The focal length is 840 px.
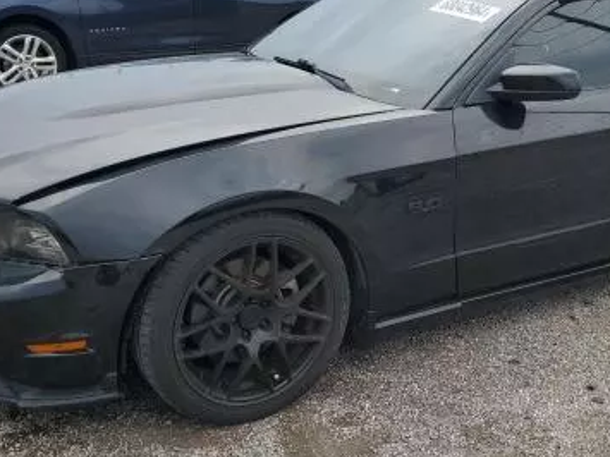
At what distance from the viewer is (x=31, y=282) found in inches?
92.8

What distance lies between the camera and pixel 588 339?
10.5 feet

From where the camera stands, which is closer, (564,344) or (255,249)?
(255,249)

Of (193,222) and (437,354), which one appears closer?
(193,222)

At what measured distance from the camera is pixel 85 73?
3.49 meters

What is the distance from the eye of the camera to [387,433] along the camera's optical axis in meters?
2.65

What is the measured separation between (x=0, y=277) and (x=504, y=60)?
5.84ft

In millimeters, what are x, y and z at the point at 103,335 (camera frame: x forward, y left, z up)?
(2431, 565, -302)

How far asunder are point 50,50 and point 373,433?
18.4 ft

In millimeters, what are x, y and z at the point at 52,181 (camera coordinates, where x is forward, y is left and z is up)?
(2417, 710, 135)

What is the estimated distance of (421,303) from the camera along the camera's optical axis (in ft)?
9.56

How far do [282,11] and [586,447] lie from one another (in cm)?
592

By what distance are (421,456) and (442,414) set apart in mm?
235

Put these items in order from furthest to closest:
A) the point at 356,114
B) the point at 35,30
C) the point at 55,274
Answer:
the point at 35,30, the point at 356,114, the point at 55,274

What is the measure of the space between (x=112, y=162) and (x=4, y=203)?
312 mm

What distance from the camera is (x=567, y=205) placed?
3067 millimetres

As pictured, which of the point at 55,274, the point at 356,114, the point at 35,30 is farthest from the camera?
the point at 35,30

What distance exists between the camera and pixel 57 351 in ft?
7.91

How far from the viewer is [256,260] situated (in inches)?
102

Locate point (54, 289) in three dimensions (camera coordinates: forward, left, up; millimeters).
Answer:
(2348, 681, -164)

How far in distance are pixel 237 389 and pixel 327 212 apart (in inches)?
24.3

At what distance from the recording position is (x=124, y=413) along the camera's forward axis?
2.75 meters

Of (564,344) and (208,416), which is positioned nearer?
(208,416)
